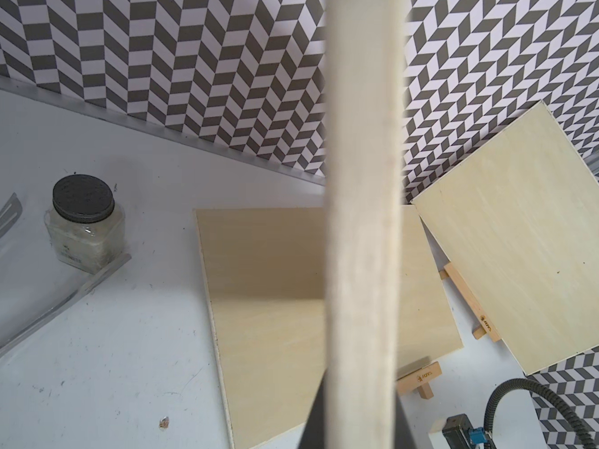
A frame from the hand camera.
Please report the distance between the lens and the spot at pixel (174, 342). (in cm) The spot at pixel (174, 342) appears at a camera distance of 39.2 cm.
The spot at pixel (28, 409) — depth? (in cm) From where the picture was taken, the spot at pixel (28, 409) is about 30.9 cm away.
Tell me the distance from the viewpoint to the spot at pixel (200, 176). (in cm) The camera is separated from the spot at pixel (200, 176) by 54.1 cm.
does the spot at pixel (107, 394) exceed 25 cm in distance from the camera yes
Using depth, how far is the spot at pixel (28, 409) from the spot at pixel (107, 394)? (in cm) The 3D distance between the spot at pixel (28, 409) and the spot at pixel (107, 394) comes to 6.2 cm.
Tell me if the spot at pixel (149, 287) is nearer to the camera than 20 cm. no
